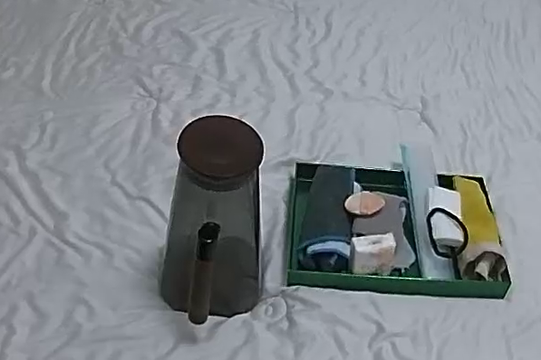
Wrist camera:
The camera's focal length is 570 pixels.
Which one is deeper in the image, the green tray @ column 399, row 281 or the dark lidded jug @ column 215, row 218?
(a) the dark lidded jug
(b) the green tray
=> b
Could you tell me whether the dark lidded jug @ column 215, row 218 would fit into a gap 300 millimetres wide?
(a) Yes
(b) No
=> a
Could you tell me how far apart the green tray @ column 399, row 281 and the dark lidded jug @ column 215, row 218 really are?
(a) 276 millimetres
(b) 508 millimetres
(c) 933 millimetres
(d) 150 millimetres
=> a
